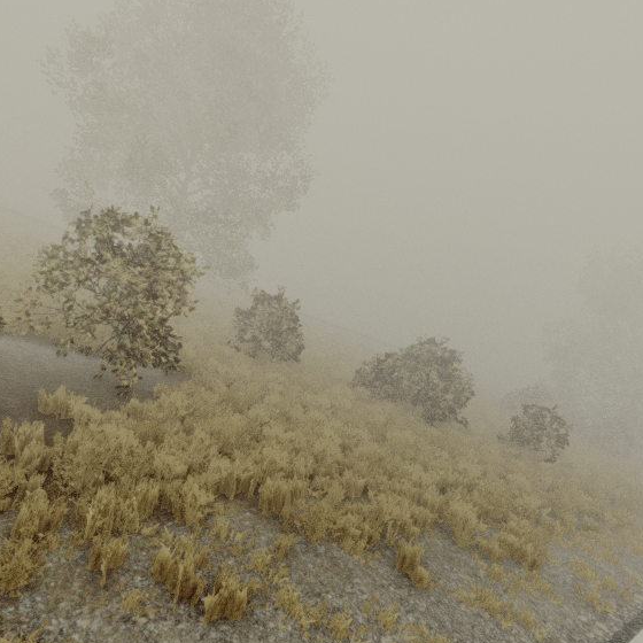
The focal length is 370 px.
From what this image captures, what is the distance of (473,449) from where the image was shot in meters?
11.8

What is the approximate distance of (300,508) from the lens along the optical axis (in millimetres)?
5702

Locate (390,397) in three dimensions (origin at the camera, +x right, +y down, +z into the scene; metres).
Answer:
(2.99, 3.32, 15.73)

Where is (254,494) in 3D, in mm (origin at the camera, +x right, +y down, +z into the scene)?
(-1071, 2775, 5838)

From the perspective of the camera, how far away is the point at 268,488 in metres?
5.29

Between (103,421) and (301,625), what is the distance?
4150 millimetres

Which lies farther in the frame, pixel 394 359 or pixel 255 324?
pixel 394 359

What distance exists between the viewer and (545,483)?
12415 millimetres

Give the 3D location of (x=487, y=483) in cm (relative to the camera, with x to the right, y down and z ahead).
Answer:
(411, 404, 901)

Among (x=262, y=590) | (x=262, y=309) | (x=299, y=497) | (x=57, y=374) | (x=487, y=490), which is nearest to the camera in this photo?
(x=262, y=590)

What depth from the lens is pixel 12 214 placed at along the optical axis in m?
31.2

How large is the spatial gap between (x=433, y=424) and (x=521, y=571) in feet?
28.0

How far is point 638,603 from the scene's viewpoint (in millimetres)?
6666

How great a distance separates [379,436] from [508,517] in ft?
11.9

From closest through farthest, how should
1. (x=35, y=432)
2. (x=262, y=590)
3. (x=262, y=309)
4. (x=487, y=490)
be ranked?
1. (x=262, y=590)
2. (x=35, y=432)
3. (x=487, y=490)
4. (x=262, y=309)

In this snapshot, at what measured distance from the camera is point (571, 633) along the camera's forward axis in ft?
16.7

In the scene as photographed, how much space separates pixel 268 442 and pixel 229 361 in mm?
6114

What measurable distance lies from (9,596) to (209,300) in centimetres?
2564

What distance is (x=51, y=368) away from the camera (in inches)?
303

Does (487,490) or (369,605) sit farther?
(487,490)

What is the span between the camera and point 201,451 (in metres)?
5.84

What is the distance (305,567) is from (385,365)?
11260mm

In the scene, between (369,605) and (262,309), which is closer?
(369,605)
